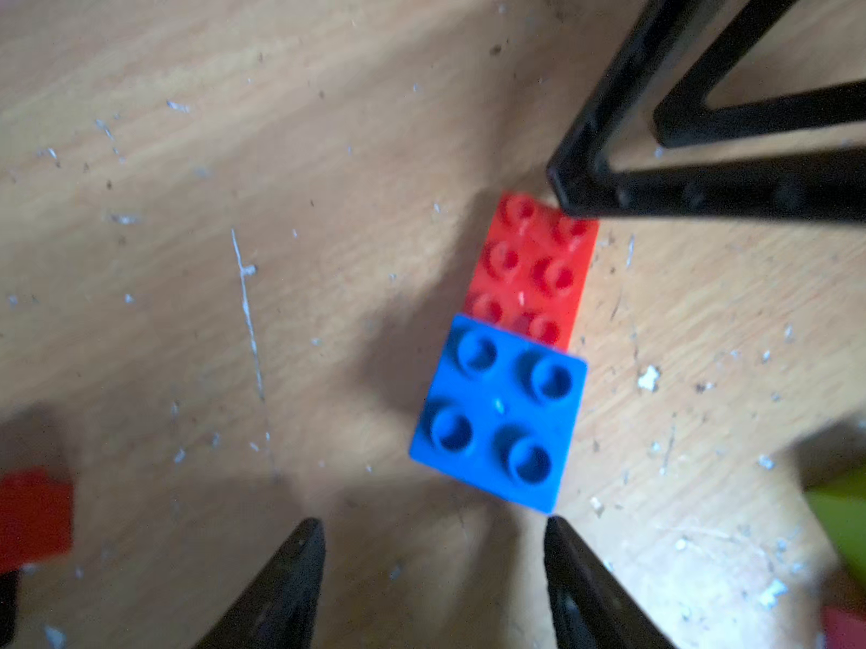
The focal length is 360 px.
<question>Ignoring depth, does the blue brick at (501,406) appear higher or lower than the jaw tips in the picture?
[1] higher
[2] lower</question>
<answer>1</answer>
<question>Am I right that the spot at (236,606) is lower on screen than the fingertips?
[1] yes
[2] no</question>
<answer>1</answer>
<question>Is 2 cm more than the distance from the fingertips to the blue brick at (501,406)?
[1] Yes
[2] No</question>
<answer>2</answer>
